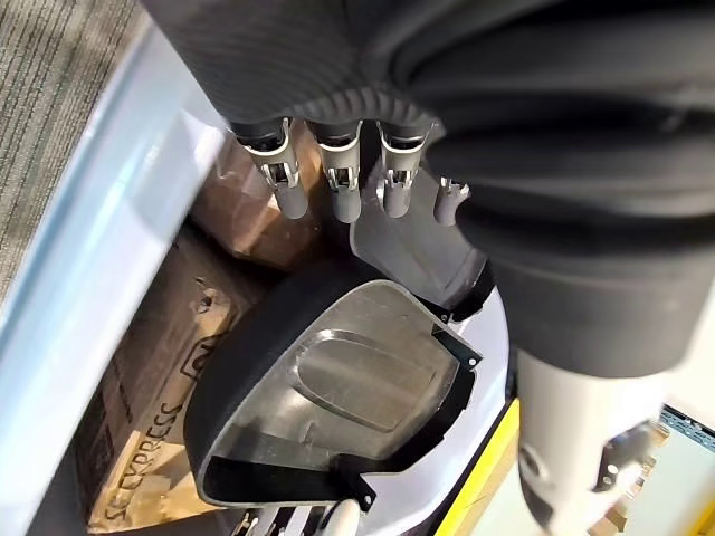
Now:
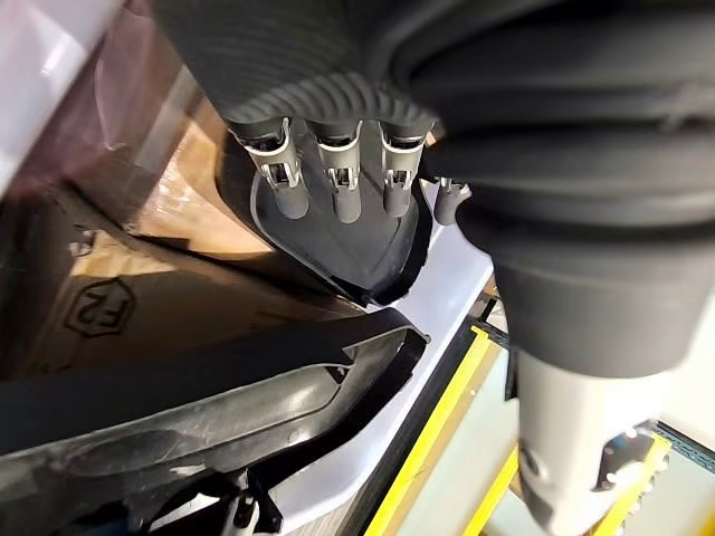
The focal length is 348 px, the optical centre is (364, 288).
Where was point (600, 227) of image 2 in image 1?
on the gripper
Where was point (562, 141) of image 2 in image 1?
on the gripper
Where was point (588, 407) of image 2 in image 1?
on the gripper
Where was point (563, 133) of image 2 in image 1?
on the gripper
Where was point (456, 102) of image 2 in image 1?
on the gripper
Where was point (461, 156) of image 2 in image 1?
on the gripper
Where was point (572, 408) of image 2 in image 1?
on the gripper
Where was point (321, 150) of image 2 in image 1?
on the gripper
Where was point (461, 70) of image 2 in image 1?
on the gripper
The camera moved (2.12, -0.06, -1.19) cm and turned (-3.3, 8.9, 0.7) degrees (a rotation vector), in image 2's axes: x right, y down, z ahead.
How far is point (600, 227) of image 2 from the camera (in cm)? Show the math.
Same point in image 1: it moves with the camera, so can't triangulate
Depth by eye ≈ 5.0 cm
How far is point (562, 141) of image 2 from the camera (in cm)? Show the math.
Same point in image 1: it moves with the camera, so can't triangulate
Depth by eye ≈ 4.6 cm
